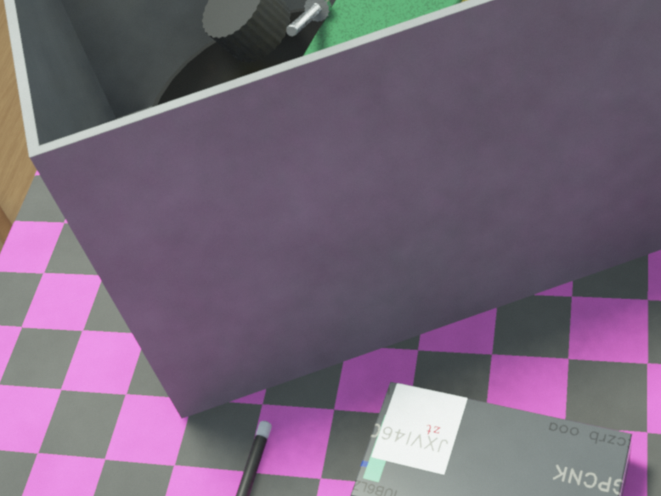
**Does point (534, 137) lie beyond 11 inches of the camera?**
yes

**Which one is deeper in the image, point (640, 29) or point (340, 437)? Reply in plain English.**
The farther one is point (340, 437).

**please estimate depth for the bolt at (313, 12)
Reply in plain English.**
It's 22.9 inches away.

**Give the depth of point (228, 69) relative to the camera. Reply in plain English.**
About 28.2 inches from the camera.

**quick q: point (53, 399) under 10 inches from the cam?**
no

